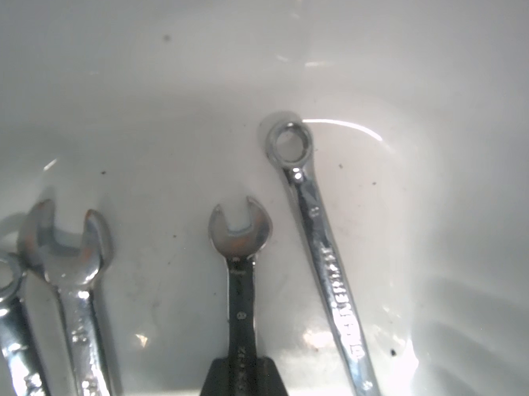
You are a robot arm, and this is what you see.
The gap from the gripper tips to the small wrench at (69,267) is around 6.5 cm.
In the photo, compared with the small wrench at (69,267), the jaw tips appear lower.
